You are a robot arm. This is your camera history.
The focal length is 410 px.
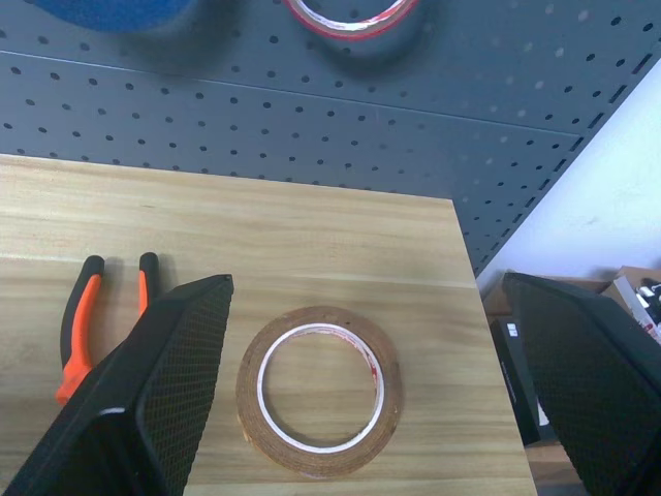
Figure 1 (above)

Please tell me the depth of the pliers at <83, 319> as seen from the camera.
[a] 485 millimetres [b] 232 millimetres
[b] 232 millimetres
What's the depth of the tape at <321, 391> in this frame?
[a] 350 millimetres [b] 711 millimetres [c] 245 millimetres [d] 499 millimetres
[c] 245 millimetres
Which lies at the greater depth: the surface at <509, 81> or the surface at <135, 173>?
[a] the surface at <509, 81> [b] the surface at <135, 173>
[b] the surface at <135, 173>
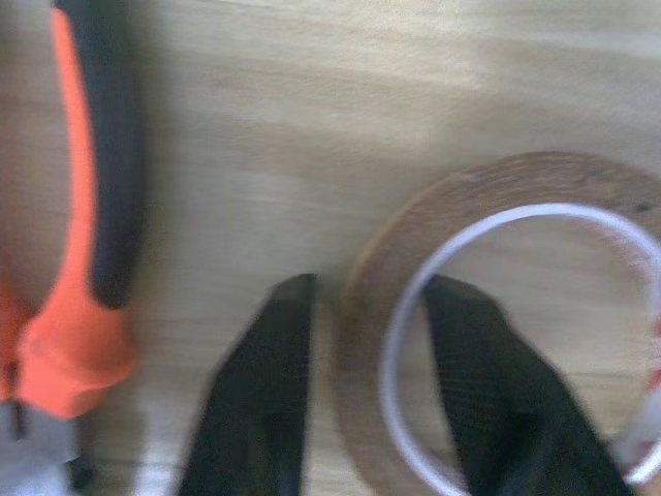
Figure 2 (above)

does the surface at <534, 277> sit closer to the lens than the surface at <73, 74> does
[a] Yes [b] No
[b] No
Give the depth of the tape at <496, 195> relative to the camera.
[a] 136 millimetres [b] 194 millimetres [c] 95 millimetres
[c] 95 millimetres
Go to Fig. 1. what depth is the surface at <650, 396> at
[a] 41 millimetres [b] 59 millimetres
[b] 59 millimetres
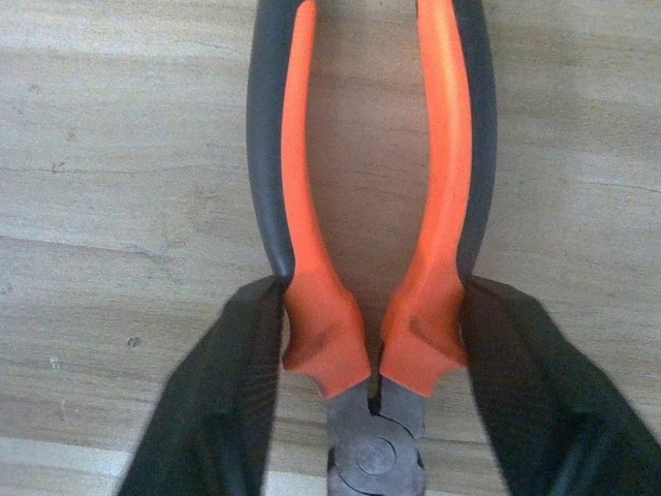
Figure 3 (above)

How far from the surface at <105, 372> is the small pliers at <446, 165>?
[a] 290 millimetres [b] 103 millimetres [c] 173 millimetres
[b] 103 millimetres
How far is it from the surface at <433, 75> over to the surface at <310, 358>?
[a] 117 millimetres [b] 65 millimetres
[b] 65 millimetres
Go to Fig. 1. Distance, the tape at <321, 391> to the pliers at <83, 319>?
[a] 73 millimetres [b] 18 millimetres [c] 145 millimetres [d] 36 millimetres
[c] 145 millimetres
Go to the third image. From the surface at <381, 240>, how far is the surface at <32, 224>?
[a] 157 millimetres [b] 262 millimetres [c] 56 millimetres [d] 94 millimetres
[d] 94 millimetres
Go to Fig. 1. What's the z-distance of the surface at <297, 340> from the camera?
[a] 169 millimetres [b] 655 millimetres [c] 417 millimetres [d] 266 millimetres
[d] 266 millimetres
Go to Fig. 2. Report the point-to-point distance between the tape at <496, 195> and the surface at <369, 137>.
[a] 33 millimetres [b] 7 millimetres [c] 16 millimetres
[a] 33 millimetres
